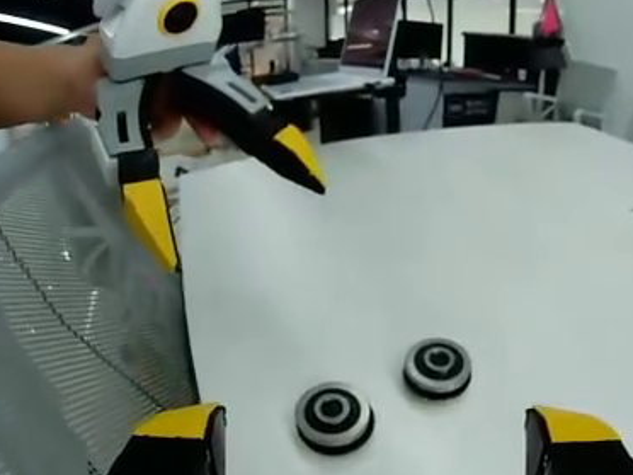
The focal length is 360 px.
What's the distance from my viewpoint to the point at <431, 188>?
roughly 18.6 in
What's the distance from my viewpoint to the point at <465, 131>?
roughly 29.4 in
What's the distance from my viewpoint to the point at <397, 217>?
roughly 16.0 in
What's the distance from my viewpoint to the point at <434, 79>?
roughly 74.6 in
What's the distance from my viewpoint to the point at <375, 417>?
roughly 7.6 in
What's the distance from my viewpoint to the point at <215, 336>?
roughly 10.4 in
